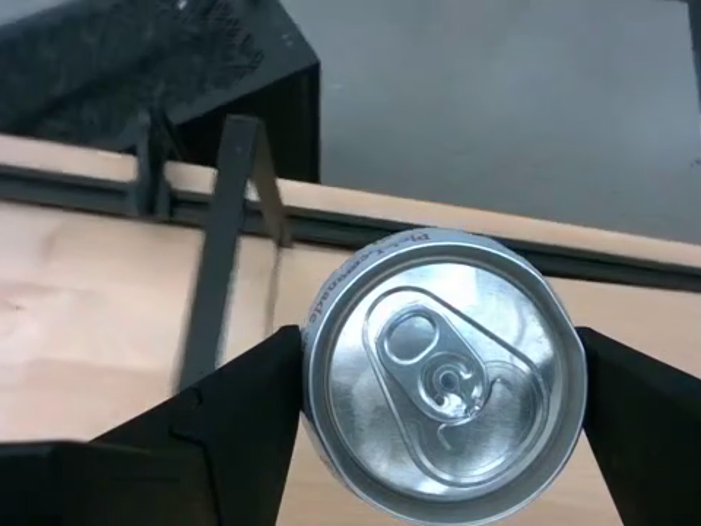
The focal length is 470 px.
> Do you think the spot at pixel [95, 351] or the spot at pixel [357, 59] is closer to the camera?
In the depth comparison of the spot at pixel [95, 351] and the spot at pixel [357, 59], the closer one is the spot at pixel [95, 351].
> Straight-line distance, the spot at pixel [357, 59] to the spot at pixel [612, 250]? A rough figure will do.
Straight-line distance, the spot at pixel [357, 59] to the spot at pixel [612, 250]: 119 cm.
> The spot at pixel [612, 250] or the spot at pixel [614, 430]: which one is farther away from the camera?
Comparing how far the spot at pixel [612, 250] and the spot at pixel [614, 430] are from the camera, the farther is the spot at pixel [612, 250].
